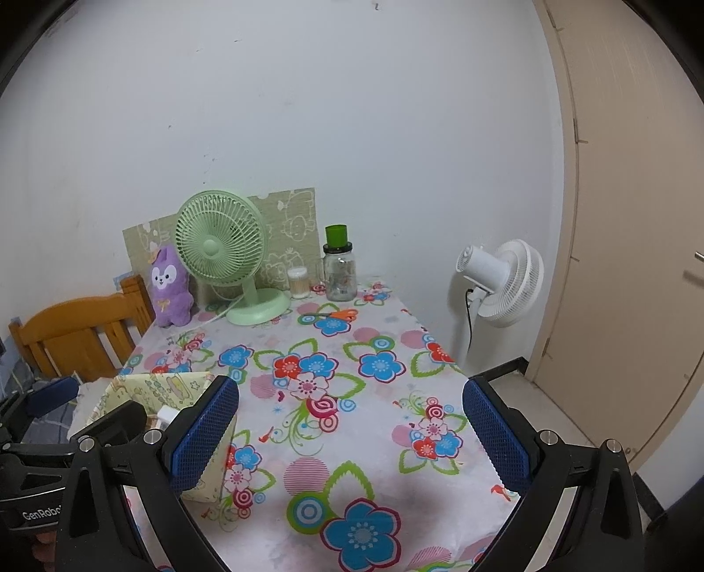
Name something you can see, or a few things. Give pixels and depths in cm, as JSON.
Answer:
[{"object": "box", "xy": [167, 387], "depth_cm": 31.8}]

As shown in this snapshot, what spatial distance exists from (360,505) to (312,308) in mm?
488

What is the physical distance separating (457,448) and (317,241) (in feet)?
2.075

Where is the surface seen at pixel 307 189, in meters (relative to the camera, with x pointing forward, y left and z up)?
(0.689, 0.115, 0.303)

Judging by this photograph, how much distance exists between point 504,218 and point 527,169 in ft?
0.793

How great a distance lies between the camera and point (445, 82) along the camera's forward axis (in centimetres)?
60.6

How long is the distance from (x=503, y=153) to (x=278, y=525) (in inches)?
44.65

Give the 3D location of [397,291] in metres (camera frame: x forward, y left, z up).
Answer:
(0.893, -0.161, 0.033)

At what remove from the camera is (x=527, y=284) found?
0.638m

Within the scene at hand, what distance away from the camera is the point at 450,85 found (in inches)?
24.09

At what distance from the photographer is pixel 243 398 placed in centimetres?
40.6

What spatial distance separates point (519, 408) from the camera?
3.618 ft

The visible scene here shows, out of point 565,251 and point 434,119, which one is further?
point 565,251

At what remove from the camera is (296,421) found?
36.3 cm

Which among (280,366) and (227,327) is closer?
(280,366)

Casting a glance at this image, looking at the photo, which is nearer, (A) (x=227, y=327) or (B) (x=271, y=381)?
(B) (x=271, y=381)

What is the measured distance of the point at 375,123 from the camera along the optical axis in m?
0.640

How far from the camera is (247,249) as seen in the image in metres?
0.510
